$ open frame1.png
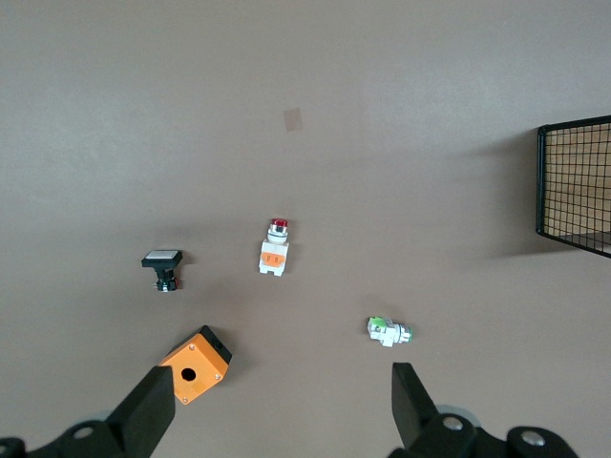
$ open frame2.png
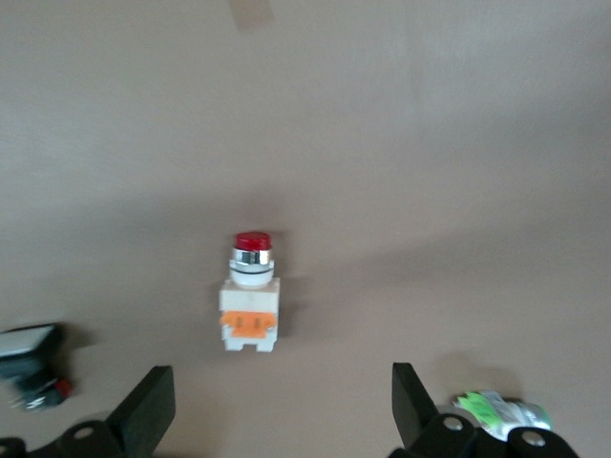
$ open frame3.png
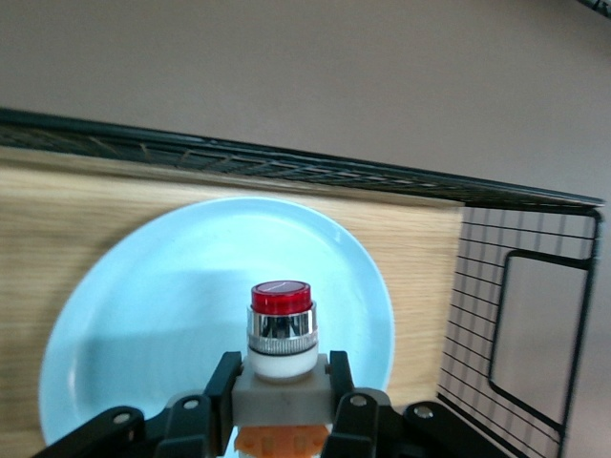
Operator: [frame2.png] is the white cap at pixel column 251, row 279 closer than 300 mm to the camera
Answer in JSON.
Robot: {"result": true}
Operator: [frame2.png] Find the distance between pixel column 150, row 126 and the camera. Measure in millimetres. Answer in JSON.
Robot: {"result_mm": 237}
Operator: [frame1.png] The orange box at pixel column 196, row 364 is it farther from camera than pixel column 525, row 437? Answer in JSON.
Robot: {"result": true}
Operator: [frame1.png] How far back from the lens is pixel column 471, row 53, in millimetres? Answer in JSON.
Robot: {"result_mm": 501}
